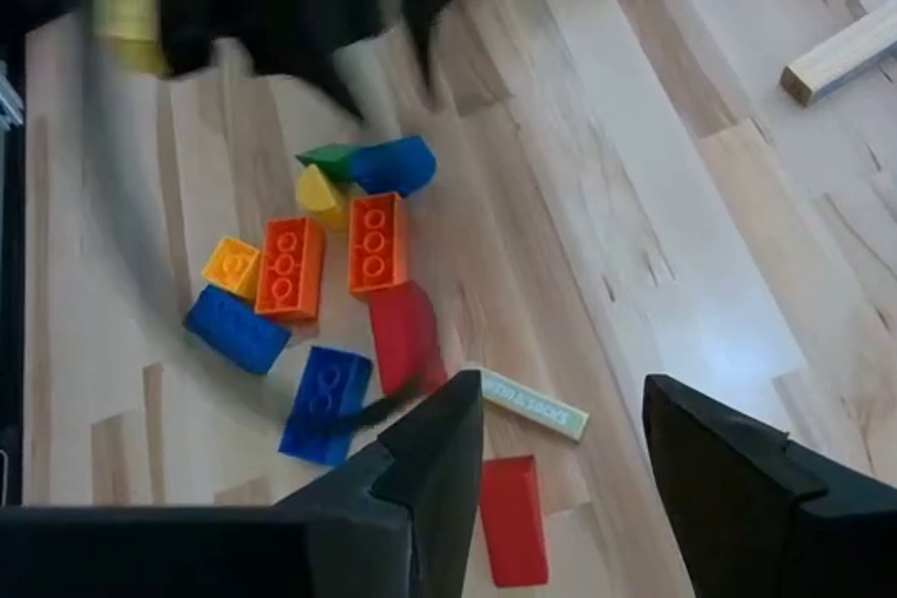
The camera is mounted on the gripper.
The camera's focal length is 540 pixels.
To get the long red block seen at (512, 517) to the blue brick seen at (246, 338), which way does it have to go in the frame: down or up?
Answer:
up
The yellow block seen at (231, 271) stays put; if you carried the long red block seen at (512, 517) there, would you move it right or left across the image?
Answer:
left
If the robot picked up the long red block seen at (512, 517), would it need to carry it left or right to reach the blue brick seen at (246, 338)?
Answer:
left
